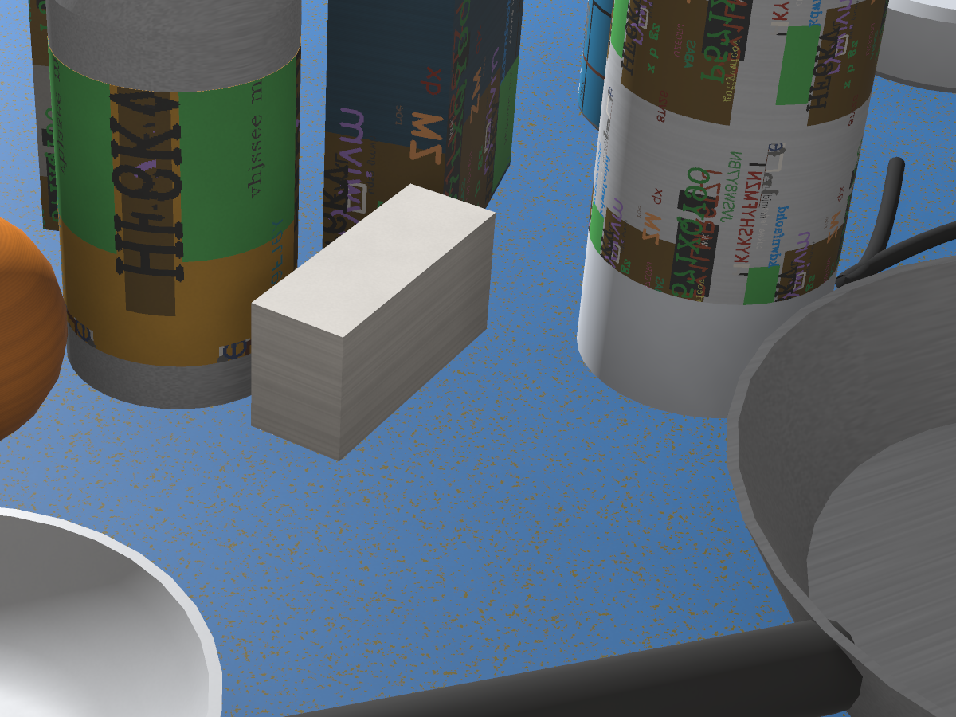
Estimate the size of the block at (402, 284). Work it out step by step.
Physical span ≈ 9.7 cm
Edge pixels: (251, 422), (486, 209)
Apparent span = √((486 - 251)² + (422 - 209)²) = 317 px
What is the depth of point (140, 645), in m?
0.474
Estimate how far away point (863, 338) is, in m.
0.578
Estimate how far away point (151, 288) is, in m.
0.560
